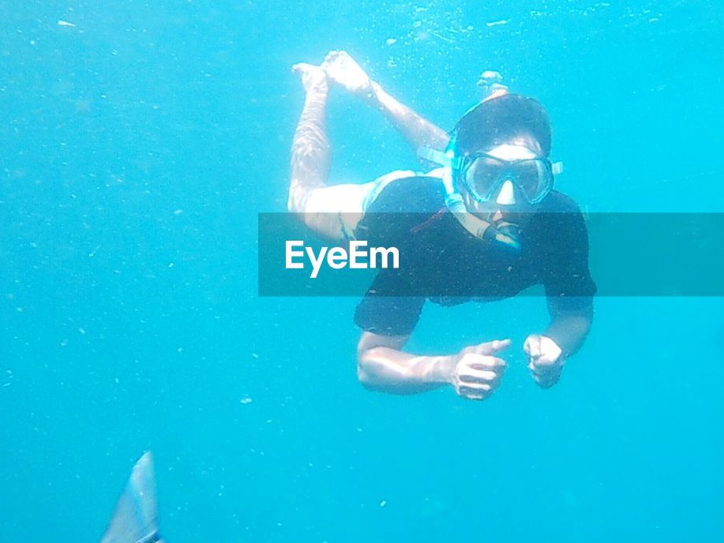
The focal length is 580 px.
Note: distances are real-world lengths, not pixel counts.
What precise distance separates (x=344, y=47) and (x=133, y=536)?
35.2 ft

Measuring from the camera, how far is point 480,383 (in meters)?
3.25

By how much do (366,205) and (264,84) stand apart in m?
8.84

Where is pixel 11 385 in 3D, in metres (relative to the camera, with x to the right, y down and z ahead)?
(-19.86, 6.47, 34.95)

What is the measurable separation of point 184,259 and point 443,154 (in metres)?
19.8

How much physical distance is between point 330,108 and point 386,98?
5017 millimetres

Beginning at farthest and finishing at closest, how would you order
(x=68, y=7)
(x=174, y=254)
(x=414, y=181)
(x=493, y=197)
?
(x=174, y=254), (x=68, y=7), (x=414, y=181), (x=493, y=197)

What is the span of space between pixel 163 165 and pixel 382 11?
28.3 ft

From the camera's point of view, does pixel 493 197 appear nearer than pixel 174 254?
Yes

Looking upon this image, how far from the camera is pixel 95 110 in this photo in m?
14.2

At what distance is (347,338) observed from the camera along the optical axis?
25567 mm

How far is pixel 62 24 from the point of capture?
37.2ft

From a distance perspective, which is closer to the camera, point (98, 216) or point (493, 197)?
point (493, 197)

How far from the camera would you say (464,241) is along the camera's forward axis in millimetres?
4508

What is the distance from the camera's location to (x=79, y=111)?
14.3 metres

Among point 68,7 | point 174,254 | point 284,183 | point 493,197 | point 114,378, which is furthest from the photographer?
point 114,378

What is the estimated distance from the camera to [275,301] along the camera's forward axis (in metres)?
23.6

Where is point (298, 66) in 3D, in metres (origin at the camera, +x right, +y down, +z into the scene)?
(-1.05, -3.46, 9.77)

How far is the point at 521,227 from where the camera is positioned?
4387 millimetres

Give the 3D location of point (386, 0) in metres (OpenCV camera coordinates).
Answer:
(0.48, -5.16, 10.84)

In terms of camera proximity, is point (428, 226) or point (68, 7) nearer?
point (428, 226)

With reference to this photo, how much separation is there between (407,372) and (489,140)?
191cm

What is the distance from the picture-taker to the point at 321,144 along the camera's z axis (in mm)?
8479
